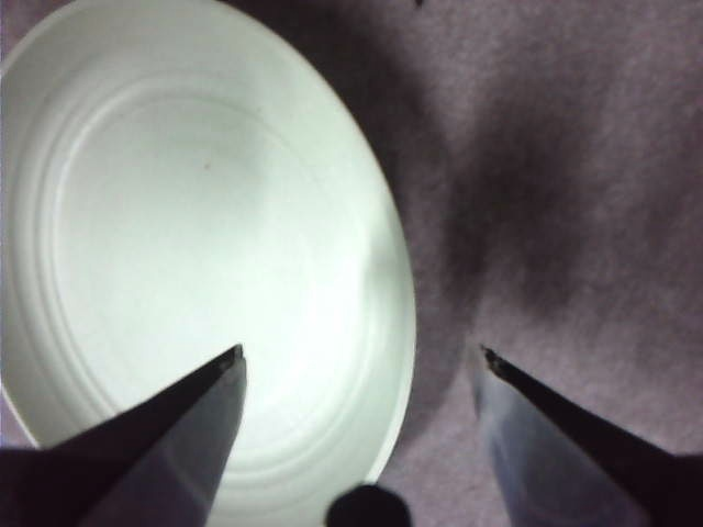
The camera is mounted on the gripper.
**Say whether the surface at column 336, row 62 sits closer to the lens than the surface at column 667, row 103 does.**
No.

**Need the closer of the surface at column 614, row 205 and the surface at column 123, row 56 to the camera. Answer in a sentence.**
Of the surface at column 614, row 205 and the surface at column 123, row 56, the camera is closer to the surface at column 614, row 205.

**What is the Euclidean distance between the surface at column 112, row 94 and the surface at column 336, row 62 (centimeters)? A rough figure will do. Answer in a sentence.**
The distance separating the surface at column 112, row 94 and the surface at column 336, row 62 is roughly 8 centimeters.

**Give the depth of the surface at column 348, row 410 relative to the camera. Use centimeters. A rough figure will do. Answer in a sentence.**
The depth at the surface at column 348, row 410 is 17 centimeters.

**Work out how far the surface at column 112, row 94 is from the camera's viewpoint. Use centimeters. A rough figure will do. Answer in a sentence.**
From where the picture was taken, the surface at column 112, row 94 is about 18 centimeters away.

**For this image, is the surface at column 77, row 145 less than 10 centimeters away from the camera?**
No.

**dist the surface at column 614, row 205 to the surface at column 123, row 56 (centimeters)? A rough figure will do. Answer in a sentence.**
Taking depth into account, the surface at column 614, row 205 and the surface at column 123, row 56 are 16 centimeters apart.

